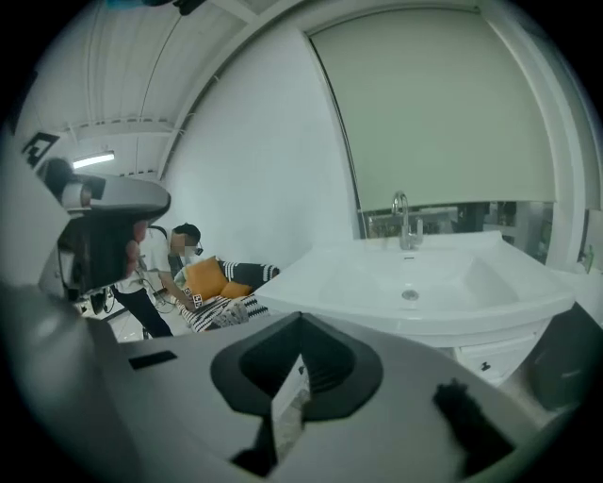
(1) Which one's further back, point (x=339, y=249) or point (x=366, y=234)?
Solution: point (x=366, y=234)
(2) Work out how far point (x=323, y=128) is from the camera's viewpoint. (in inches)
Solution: 24.7
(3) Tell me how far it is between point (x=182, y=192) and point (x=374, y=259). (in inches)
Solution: 108.9
